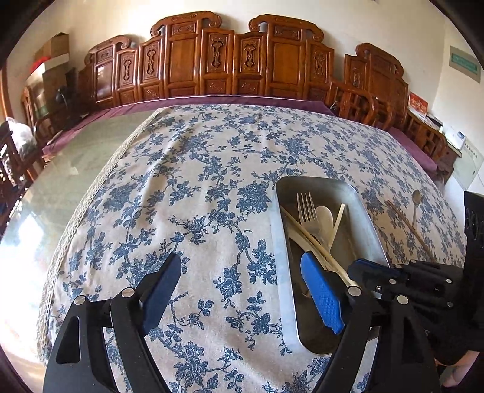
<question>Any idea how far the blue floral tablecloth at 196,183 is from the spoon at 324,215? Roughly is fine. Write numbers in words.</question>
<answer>Twenty centimetres.</answer>
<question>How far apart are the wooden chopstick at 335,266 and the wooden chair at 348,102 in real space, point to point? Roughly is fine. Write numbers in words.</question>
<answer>One hundred five centimetres.</answer>
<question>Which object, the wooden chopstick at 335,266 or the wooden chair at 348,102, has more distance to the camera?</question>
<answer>The wooden chair.</answer>
